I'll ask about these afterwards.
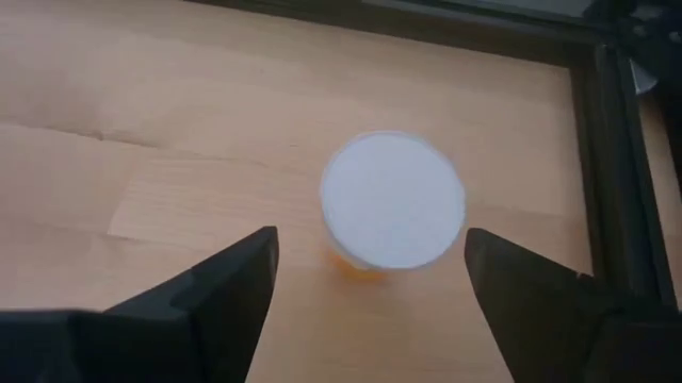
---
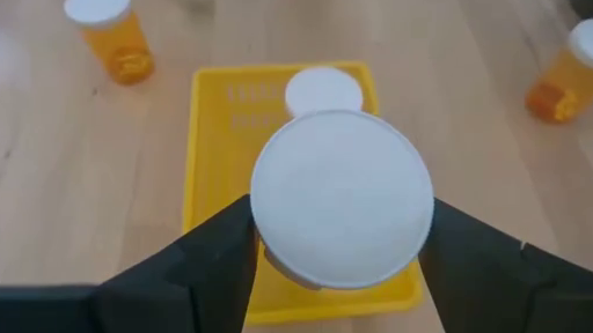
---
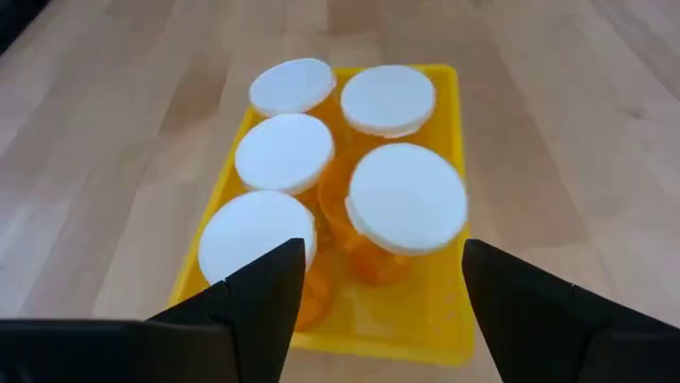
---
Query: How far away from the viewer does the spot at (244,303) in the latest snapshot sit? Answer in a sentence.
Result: The picture puts the spot at (244,303) in the latest snapshot at a depth of 65 millimetres.
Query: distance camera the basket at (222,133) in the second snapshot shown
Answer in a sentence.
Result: The distance between the lens and the basket at (222,133) in the second snapshot shown is 262 millimetres.
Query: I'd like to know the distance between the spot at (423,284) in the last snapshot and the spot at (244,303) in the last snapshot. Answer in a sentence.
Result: The straight-line distance between the spot at (423,284) in the last snapshot and the spot at (244,303) in the last snapshot is 128 millimetres.
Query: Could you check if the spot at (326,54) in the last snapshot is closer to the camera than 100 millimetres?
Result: no
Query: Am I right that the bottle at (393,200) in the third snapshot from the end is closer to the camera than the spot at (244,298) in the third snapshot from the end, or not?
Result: no
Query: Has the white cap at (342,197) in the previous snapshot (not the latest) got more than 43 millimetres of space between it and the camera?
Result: yes
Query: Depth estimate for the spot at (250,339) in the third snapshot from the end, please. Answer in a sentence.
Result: In camera coordinates, the spot at (250,339) in the third snapshot from the end has a depth of 85 millimetres.
